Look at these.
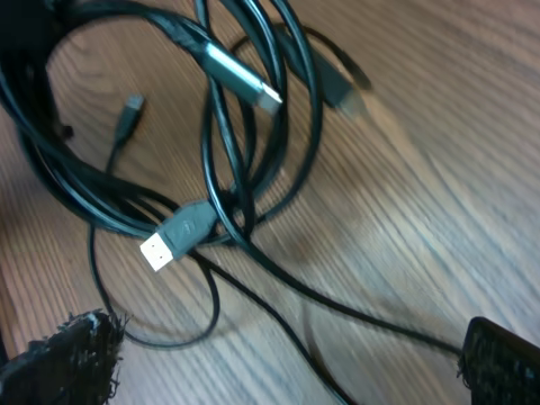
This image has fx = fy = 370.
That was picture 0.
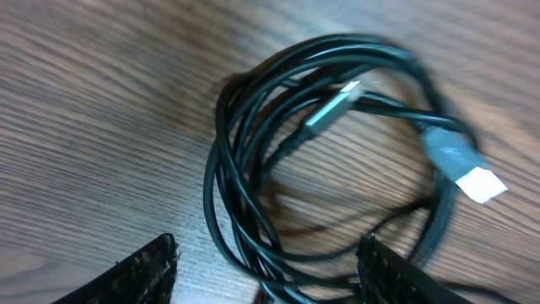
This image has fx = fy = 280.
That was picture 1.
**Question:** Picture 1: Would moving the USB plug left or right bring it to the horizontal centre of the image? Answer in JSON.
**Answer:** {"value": "left"}

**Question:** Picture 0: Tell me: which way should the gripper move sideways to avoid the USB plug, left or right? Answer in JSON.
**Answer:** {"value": "right"}

